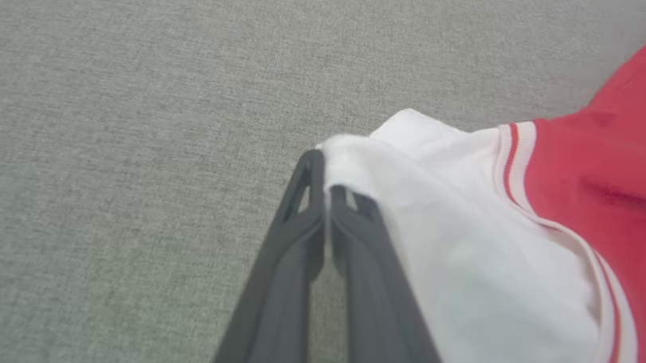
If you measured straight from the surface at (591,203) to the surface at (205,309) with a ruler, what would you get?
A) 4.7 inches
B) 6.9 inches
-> B) 6.9 inches
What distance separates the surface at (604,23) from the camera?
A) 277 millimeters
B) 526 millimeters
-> A) 277 millimeters
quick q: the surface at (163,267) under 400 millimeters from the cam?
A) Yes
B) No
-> A) Yes
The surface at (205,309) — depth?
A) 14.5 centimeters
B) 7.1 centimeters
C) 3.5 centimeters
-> A) 14.5 centimeters
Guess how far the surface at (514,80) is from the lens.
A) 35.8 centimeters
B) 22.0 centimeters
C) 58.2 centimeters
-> B) 22.0 centimeters
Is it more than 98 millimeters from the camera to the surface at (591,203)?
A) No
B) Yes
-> B) Yes
